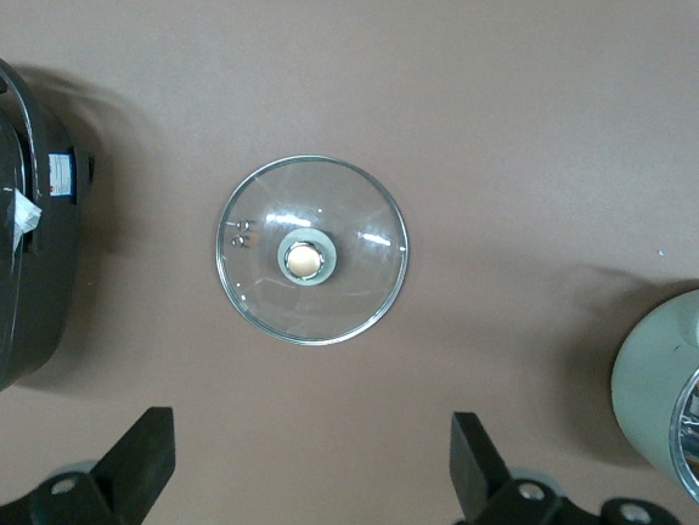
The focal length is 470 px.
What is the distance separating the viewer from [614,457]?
63.5 cm

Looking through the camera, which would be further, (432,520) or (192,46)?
(432,520)

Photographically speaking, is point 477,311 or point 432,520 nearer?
point 477,311

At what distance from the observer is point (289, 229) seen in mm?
590

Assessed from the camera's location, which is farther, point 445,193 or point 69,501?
point 445,193

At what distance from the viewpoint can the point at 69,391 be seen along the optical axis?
64.0cm

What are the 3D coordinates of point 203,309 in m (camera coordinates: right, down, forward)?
(-0.191, 0.061, 0.615)

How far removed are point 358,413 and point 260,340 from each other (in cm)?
16.3

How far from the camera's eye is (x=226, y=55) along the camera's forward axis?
1.833ft

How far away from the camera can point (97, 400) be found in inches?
25.24

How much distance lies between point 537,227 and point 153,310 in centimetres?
50.4

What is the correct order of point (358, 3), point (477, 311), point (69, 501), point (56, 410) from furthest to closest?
point (56, 410), point (477, 311), point (358, 3), point (69, 501)

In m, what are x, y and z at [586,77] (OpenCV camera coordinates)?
(0.280, -0.219, 0.554)

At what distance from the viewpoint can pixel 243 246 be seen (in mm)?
596

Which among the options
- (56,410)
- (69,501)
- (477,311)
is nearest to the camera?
(69,501)

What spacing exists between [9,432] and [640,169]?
2.973ft

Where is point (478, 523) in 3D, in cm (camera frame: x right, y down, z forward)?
(2.5, 5.0, 9.0)

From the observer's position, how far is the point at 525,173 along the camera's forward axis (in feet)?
1.886

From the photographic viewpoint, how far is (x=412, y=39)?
1.809 feet

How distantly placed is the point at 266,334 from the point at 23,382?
0.348 meters

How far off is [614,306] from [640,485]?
0.256m

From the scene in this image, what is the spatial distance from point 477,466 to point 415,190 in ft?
1.590

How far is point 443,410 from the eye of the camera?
24.80 inches
